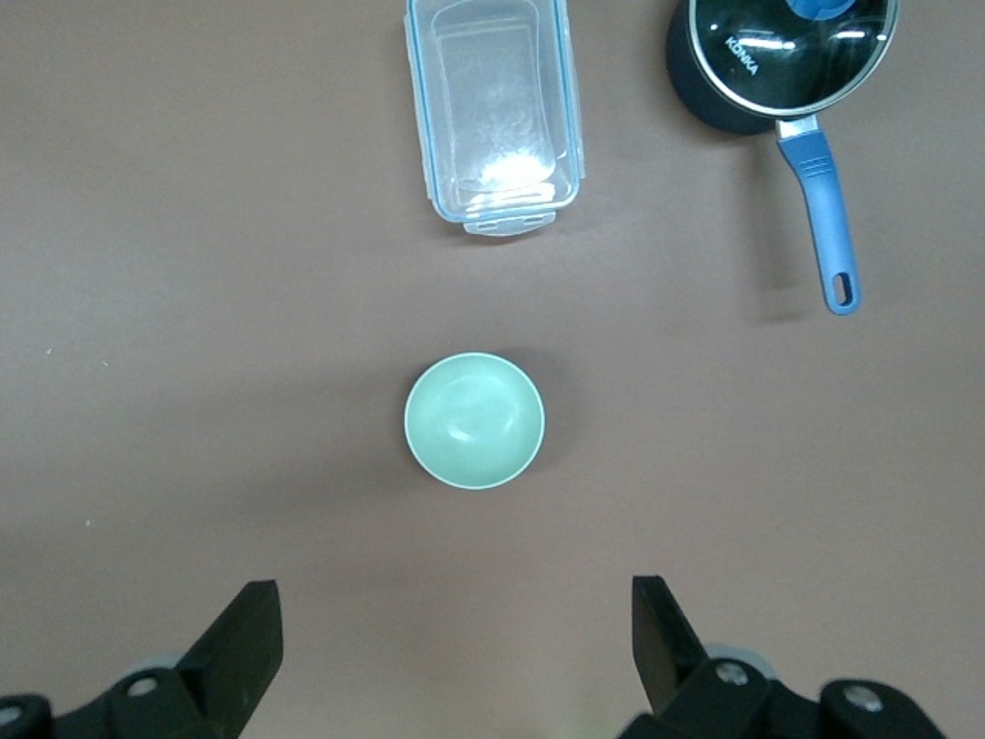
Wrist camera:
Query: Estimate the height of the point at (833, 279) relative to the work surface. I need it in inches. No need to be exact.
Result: 3 in
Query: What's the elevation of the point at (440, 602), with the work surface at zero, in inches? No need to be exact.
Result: 0 in
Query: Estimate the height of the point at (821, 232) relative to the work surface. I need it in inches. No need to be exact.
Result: 3 in
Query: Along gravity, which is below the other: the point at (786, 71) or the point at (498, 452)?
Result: The point at (498, 452)
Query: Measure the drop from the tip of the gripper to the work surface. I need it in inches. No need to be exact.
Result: 18 in
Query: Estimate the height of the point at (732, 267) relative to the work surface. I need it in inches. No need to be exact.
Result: 0 in
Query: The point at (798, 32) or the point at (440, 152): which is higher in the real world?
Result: The point at (798, 32)
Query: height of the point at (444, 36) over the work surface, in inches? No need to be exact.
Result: 1 in
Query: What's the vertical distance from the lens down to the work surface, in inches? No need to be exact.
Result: 24 in
